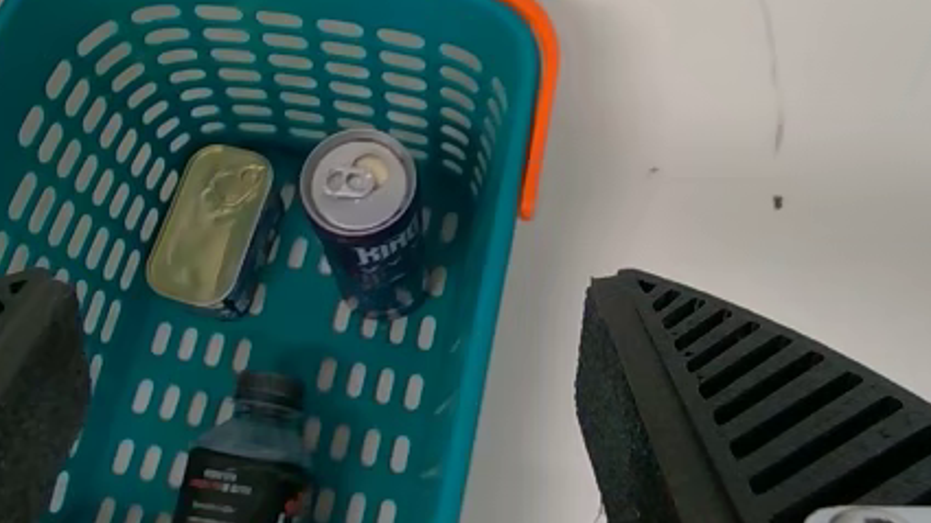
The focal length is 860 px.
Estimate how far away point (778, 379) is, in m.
0.093
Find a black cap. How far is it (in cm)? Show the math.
Location: (266, 388)
Endpoints: (238, 383), (301, 394)
Size in the image = sqrt((301 - 238)^2 + (394 - 383)^2) = 64 px
Physical size: about 3.5 cm
Distance = focal length * physical size / size in the image = 860 * 3.5 / 64 = 47.0 cm
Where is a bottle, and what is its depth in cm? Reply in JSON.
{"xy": [246, 491], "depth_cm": 43.5}
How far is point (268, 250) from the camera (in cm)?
54.5
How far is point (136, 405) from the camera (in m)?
0.527
